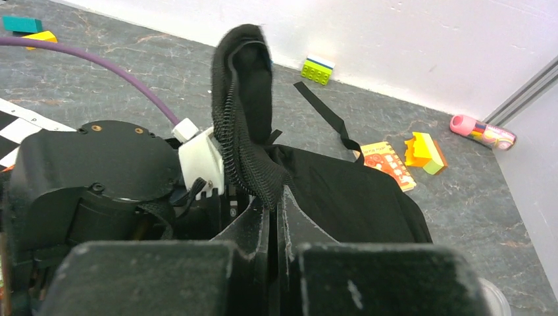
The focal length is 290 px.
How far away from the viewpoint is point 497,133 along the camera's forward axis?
60.9 cm

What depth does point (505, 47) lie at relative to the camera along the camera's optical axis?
575 mm

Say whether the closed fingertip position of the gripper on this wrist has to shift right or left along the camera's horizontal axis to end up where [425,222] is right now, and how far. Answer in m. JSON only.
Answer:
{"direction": "right", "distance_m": 0.245}

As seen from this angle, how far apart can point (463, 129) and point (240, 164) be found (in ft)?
2.186

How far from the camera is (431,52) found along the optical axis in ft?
2.003

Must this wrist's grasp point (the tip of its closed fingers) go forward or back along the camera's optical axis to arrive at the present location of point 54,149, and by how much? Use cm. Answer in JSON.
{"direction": "back", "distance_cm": 2.4}

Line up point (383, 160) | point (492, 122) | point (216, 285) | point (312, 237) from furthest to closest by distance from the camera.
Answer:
point (492, 122) > point (383, 160) > point (312, 237) > point (216, 285)

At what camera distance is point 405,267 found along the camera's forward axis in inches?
1.27

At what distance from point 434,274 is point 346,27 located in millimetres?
650

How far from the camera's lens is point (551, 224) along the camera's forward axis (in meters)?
0.515

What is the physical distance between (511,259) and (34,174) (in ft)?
2.080

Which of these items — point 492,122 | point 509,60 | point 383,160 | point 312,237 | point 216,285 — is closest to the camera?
point 216,285

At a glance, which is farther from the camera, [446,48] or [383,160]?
[446,48]

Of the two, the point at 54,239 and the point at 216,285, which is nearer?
the point at 216,285

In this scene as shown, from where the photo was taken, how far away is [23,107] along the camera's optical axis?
0.446 meters

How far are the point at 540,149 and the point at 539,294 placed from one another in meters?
0.291

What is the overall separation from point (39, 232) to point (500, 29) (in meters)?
0.748

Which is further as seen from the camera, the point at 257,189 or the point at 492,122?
the point at 492,122

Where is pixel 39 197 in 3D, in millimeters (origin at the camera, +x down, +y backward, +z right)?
(16, -113, -96)

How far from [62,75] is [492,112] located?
935mm

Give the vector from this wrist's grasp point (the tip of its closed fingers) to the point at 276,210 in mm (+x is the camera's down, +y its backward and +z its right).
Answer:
(3, 43, 1)

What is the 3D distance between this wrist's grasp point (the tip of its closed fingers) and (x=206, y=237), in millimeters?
52

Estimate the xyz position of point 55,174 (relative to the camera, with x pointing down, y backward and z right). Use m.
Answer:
(0.007, -0.118, -0.093)

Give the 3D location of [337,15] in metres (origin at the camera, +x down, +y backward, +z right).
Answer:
(-0.295, -0.582, 0.124)

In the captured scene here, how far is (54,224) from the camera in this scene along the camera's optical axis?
12.9 cm

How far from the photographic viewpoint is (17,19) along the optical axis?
20.50 inches

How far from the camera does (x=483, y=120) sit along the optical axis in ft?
2.330
